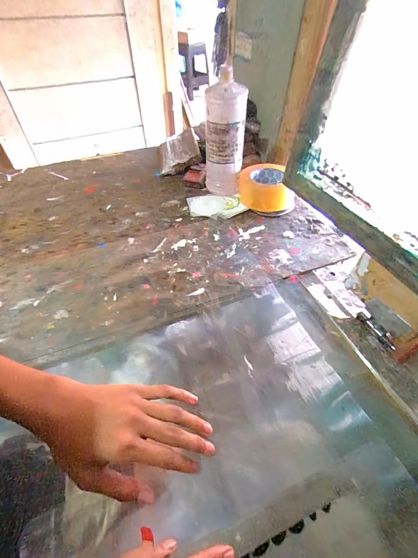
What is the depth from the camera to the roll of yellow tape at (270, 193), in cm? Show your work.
Edge pixels: (238, 193), (294, 193)
Actual span across the view ≈ 12.4 cm
Span in pixels = 294 − 238 = 56 px
Focal length ≈ 270 px
Depth = focal length × actual span / span in pixels = 270 × 12.4 / 56 = 59.8 cm
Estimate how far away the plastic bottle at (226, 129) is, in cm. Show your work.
Edge pixels: (226, 63), (226, 195)
Actual span across the view ≈ 28.0 cm
Span in pixels = 195 − 63 = 132 px
Depth = focal length × actual span / span in pixels = 270 × 28.0 / 132 = 57.3 cm
